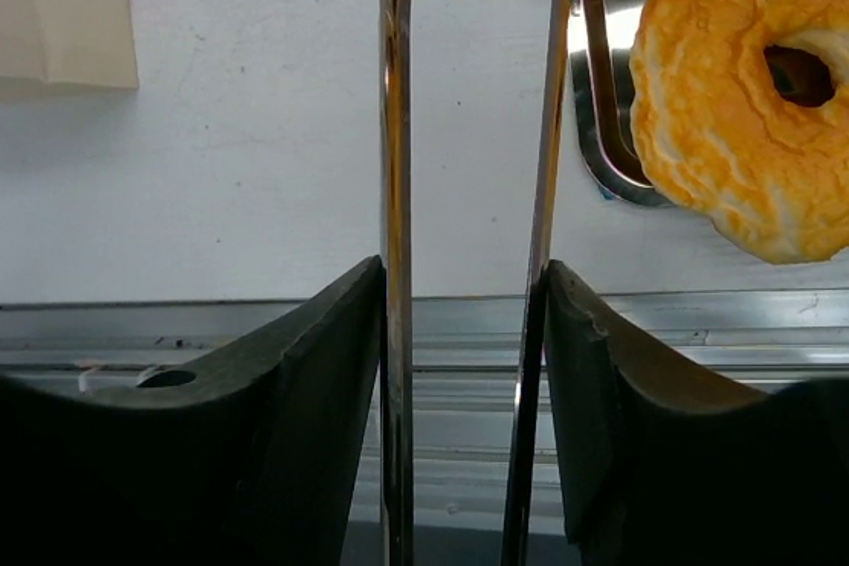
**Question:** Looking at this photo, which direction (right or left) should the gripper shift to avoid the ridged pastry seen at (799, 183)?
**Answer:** Left

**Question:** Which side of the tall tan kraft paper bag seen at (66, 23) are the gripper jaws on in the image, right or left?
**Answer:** Right

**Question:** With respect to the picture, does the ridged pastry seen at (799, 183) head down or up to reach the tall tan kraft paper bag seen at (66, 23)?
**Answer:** Up

